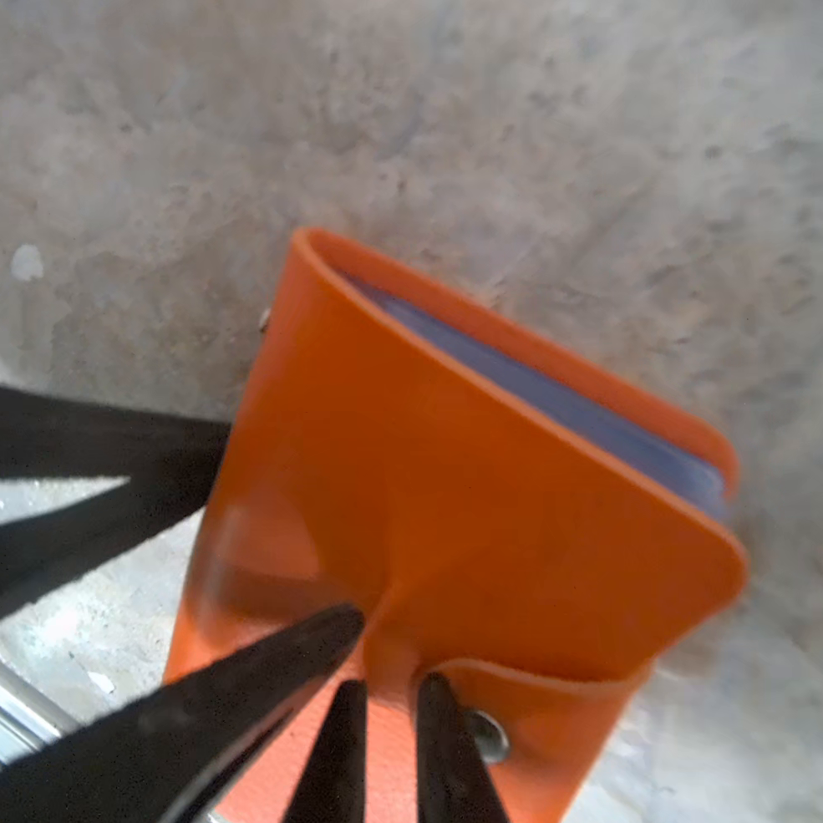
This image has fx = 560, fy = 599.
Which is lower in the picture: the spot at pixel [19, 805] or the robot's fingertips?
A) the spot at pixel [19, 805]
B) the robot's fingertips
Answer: A)
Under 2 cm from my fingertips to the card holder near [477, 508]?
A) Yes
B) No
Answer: B)
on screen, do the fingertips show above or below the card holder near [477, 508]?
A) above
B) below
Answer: B)
